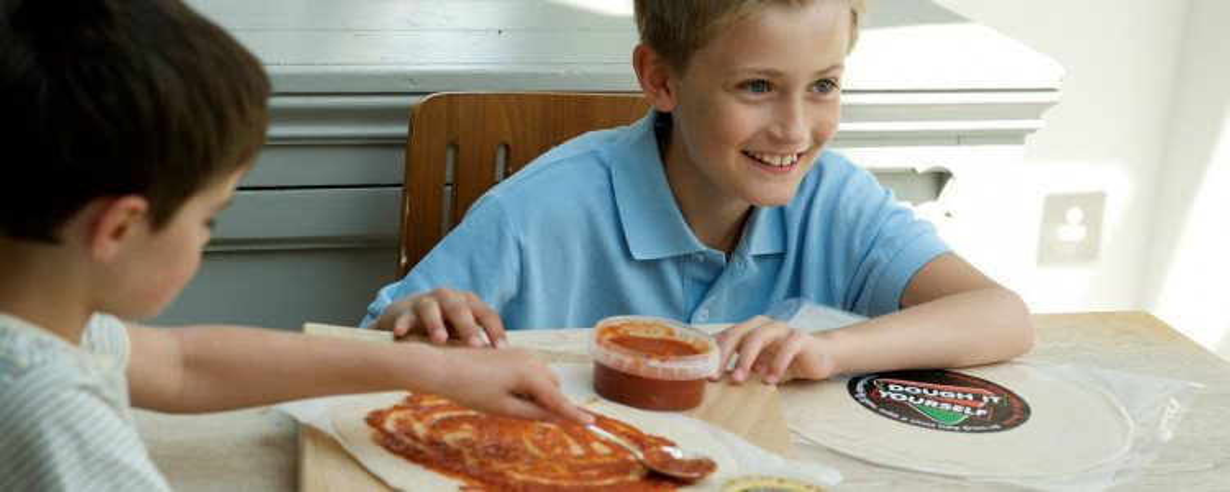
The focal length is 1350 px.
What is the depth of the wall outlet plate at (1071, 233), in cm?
331.4
